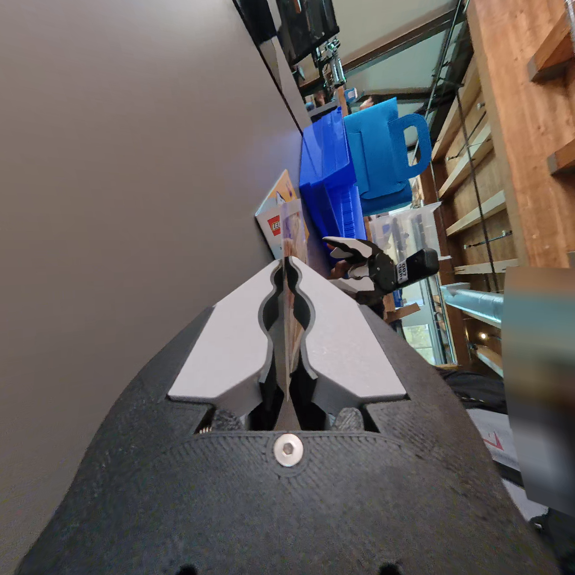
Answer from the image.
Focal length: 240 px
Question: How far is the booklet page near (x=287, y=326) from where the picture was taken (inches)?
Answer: 6.0 inches

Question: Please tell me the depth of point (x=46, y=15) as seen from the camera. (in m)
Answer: 0.104 metres

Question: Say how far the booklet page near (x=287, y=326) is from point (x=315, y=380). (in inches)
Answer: 3.3 inches

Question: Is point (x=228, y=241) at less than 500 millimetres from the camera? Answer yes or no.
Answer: Yes

